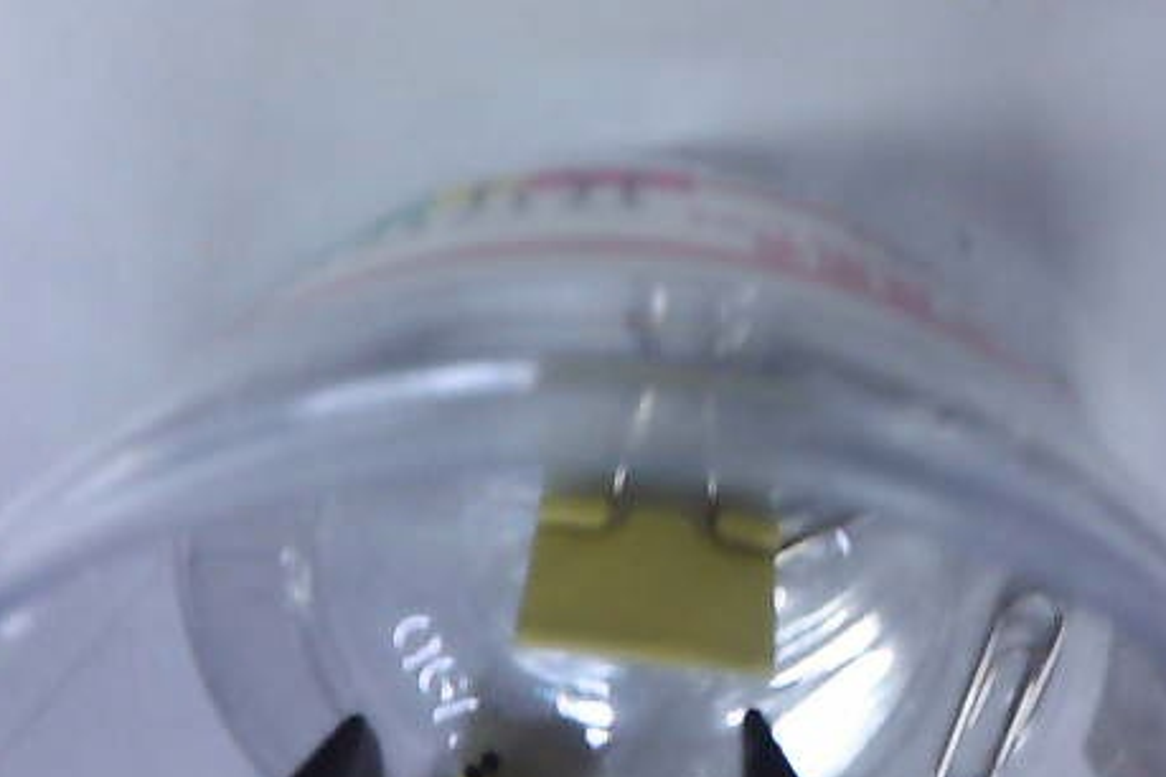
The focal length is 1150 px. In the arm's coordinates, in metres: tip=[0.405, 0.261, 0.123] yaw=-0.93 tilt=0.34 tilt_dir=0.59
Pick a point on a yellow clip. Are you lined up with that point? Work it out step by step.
Yellow clip: at (664, 585)
Where the gripper would land: (582, 625)
Gap right in the image ≈ 0.008 m
Gap up in the image ≈ 0.003 m
Image right, in the arm's axes = (cos(yaw), sin(yaw)) = (cos(-0.93), sin(-0.93)) = (0.598, -0.802)
Image up, in the arm's axes = (-sin(yaw), cos(yaw)) = (0.802, 0.598)
Move = gap right · image right + gap up · image up = 0.008 · (0.598, -0.802) + 0.003 · (0.802, 0.598) = (0.007, -0.005) m
New position = tip + move = (0.405, 0.261) + (0.007, -0.005) = (0.412, 0.256) m
Distance to move = √(0.007² + (-0.005)²) = 0.009 m
Lined up (within 0.02 m)? 0.009 < 0.02, so yes
